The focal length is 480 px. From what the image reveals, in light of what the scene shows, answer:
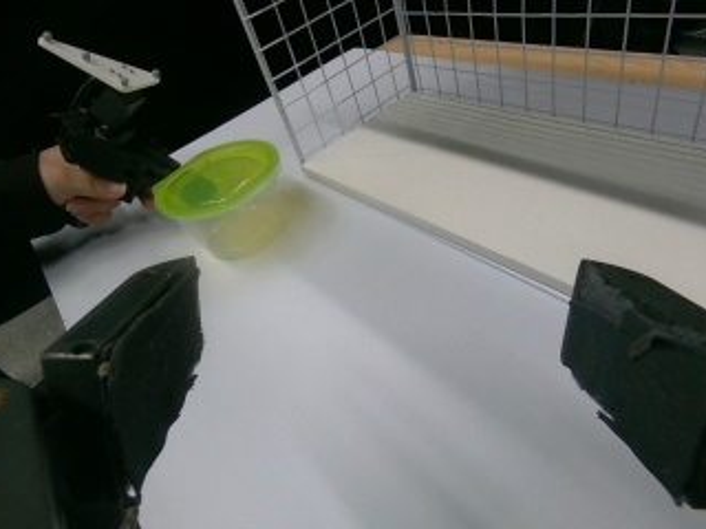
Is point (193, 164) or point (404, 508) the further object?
point (193, 164)

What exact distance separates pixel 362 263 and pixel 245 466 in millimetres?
159

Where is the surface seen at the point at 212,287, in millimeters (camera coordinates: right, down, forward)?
(-111, 18, 377)

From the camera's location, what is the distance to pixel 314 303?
33.3 cm

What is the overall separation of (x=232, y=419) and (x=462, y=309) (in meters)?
0.152

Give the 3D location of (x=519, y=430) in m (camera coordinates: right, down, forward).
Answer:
(0.079, 0.079, 0.231)

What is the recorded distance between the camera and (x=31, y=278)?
1289 mm

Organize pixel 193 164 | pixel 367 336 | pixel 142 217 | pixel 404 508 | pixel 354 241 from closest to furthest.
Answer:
1. pixel 404 508
2. pixel 367 336
3. pixel 354 241
4. pixel 193 164
5. pixel 142 217

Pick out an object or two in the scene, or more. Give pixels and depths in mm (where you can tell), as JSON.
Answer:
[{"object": "white wire rack", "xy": [343, 67]}, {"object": "yellow-green lid", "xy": [219, 184], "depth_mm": 420}]

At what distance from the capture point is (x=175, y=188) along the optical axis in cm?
40.6

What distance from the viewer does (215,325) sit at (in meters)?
0.343

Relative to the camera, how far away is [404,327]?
0.974 ft

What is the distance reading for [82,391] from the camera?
0.061 metres

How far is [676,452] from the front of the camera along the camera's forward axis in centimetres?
7.0

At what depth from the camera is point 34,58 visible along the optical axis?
2.953 feet

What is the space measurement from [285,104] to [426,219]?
35.5cm

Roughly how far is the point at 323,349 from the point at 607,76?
0.368 meters

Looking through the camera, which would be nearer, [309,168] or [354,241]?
[354,241]
